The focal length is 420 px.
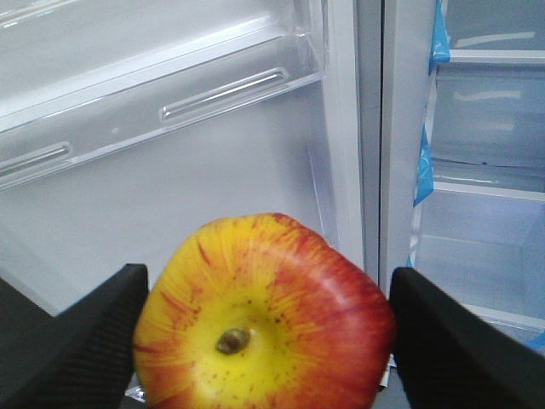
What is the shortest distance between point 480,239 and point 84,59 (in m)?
1.154

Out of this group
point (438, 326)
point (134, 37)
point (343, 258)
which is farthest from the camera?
point (134, 37)

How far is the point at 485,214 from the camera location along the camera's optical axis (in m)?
1.102

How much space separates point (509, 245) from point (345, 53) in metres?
1.049

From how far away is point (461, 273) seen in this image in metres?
1.139

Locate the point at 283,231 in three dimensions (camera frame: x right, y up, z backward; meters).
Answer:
(0.003, -0.010, -0.104)

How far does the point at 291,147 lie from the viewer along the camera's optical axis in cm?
39.8

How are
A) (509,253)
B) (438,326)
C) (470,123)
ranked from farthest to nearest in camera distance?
(509,253) > (470,123) > (438,326)

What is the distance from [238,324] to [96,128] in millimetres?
201

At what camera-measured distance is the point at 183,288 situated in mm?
100

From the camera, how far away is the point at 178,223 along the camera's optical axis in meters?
0.419

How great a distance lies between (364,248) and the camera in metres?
0.542

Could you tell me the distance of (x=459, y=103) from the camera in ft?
3.194

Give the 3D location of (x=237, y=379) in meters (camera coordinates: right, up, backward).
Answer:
(-0.008, -0.042, -0.094)

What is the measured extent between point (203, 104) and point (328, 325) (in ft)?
0.621

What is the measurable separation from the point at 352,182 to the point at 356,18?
0.161m

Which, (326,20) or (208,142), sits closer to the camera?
(326,20)

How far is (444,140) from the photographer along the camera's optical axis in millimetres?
1059

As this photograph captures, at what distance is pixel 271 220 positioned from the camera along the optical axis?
107mm

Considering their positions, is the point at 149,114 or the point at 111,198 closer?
the point at 149,114

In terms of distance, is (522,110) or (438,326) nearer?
(438,326)

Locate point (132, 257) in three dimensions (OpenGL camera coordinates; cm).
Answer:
(-14.1, -6.8, -42.9)

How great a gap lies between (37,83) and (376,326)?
0.275 m
